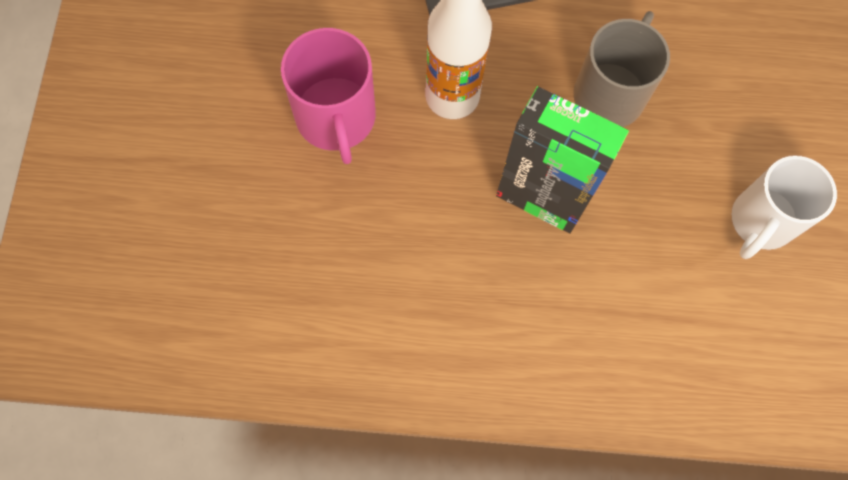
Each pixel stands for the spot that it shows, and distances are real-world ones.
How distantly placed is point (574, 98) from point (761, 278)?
27.4 centimetres

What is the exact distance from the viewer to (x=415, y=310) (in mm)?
829

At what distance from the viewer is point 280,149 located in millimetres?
880

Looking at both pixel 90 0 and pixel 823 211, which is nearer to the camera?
pixel 823 211

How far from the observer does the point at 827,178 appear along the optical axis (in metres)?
0.792

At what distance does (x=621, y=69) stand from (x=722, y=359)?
0.333 metres

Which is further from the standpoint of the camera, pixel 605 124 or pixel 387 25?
pixel 387 25

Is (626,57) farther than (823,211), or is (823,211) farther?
(626,57)

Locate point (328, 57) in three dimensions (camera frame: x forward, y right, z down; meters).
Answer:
(0.860, -0.100, -0.192)

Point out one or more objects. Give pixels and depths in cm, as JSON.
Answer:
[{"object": "box", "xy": [558, 159], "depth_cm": 72.0}]

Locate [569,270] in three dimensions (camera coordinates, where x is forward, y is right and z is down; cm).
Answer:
(84.5, 15.0, 3.1)

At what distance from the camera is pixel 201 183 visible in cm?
86.7

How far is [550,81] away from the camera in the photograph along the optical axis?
91.1cm

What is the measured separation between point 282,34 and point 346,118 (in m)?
0.175

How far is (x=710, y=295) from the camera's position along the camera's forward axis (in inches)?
33.03

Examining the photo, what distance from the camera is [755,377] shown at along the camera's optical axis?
2.671 feet

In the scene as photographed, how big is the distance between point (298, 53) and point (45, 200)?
0.309 m

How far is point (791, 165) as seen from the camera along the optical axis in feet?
2.657
